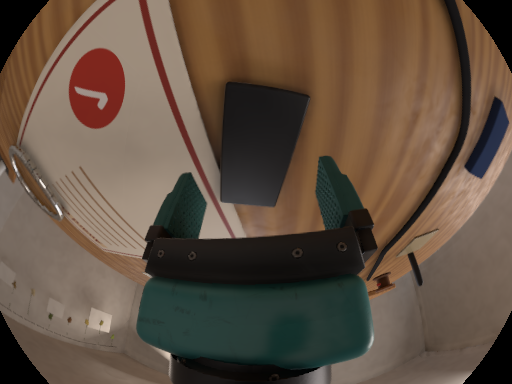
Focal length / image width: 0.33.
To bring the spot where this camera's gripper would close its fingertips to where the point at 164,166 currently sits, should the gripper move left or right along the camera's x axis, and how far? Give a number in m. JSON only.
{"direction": "left", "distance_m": 0.106}

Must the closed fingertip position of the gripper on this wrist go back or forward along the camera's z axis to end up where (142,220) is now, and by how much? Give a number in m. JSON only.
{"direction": "forward", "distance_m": 0.130}

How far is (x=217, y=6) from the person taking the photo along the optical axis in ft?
0.227

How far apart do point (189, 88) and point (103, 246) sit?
64.2 cm

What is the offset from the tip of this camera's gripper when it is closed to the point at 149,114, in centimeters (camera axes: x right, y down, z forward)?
(-10.3, -6.8, -0.1)

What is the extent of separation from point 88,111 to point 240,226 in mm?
270

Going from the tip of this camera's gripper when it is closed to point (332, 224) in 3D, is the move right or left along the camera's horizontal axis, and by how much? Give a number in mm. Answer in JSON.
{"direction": "right", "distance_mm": 46}

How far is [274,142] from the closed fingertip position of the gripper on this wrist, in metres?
0.045

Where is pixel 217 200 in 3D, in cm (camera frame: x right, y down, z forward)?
(-5.0, 1.1, 21.6)

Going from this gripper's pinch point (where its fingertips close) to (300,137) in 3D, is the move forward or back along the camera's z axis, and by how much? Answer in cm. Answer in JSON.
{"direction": "forward", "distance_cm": 2.3}

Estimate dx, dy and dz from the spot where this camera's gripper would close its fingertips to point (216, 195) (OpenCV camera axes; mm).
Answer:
(-49, 12, 78)

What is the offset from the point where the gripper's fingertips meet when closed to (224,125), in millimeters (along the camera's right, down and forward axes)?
(-27, -50, 5)

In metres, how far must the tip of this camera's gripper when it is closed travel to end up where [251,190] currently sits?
0.061

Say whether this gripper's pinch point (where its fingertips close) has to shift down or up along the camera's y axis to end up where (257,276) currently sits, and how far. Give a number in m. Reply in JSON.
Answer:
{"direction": "down", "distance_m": 0.038}

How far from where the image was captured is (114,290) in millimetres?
3459

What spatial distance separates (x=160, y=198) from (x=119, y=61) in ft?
0.603

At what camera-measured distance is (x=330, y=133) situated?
0.487ft

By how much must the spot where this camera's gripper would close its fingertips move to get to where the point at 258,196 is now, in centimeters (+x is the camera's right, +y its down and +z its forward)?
(0.3, 1.3, 6.8)

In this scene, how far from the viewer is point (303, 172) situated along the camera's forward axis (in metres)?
0.184

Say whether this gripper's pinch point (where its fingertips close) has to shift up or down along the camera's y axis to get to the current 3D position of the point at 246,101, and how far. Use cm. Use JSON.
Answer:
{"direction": "up", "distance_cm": 6.5}
